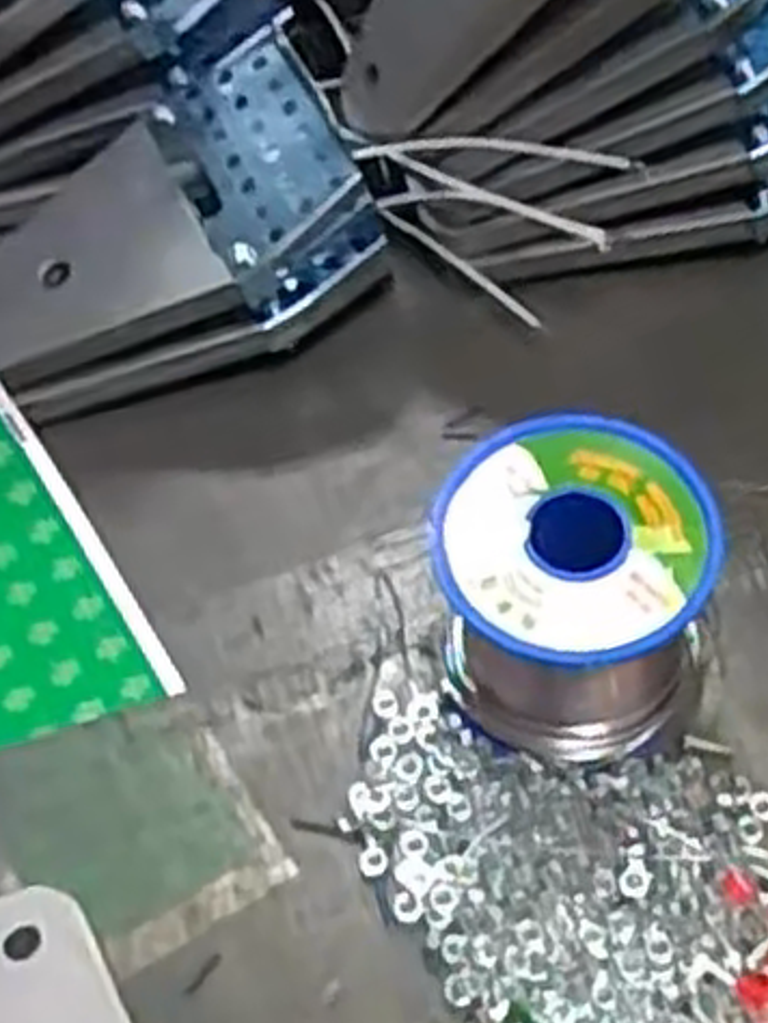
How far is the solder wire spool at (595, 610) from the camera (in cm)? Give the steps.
Endpoints: (577, 413), (577, 764)
True size ≈ 8.7 cm
Size in pixels = 764 - 413 = 351 px
Focal length ≈ 1460 px
Depth = focal length × true size / size in pixels = 1460 × 8.7 / 351 = 36.2 cm
